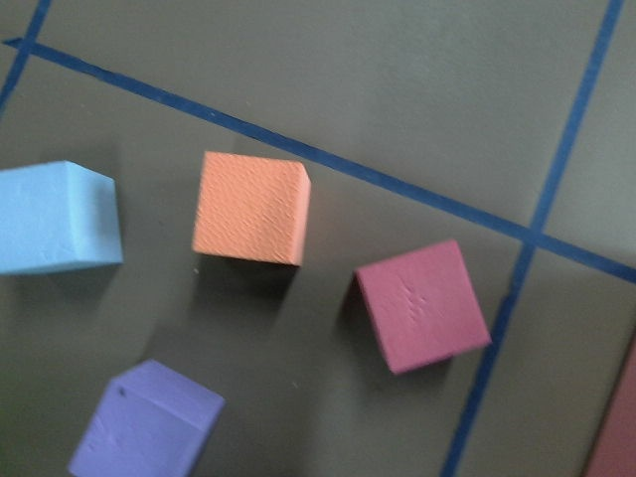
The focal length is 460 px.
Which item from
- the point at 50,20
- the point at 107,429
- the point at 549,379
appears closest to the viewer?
the point at 107,429

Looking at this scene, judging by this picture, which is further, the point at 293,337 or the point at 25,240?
the point at 293,337

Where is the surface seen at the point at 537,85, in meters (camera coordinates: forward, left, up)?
(0.330, -0.156, 0.109)

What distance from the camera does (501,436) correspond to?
0.32 meters

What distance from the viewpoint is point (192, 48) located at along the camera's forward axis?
34.2cm

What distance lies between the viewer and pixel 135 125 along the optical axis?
1.116ft

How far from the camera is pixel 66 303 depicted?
0.33 m

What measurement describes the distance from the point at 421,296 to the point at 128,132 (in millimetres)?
241

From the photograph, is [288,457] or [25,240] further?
[288,457]

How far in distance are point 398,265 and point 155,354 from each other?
18.7 centimetres

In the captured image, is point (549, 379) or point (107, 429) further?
point (549, 379)

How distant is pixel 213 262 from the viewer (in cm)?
33.1

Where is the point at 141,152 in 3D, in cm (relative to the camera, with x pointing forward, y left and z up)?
(33.9, 13.1, 6.2)

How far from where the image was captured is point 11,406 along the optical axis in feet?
1.08

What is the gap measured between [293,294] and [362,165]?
10.5 cm

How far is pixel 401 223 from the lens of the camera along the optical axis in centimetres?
32.7

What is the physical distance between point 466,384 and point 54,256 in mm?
280

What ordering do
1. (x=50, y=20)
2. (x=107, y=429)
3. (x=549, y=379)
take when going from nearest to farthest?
1. (x=107, y=429)
2. (x=549, y=379)
3. (x=50, y=20)

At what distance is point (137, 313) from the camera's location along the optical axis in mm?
331

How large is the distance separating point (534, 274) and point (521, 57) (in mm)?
157

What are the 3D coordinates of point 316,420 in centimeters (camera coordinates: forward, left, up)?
(32.1, 0.2, -12.8)

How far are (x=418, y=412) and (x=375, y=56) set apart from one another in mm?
256

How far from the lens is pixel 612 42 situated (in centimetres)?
32.9
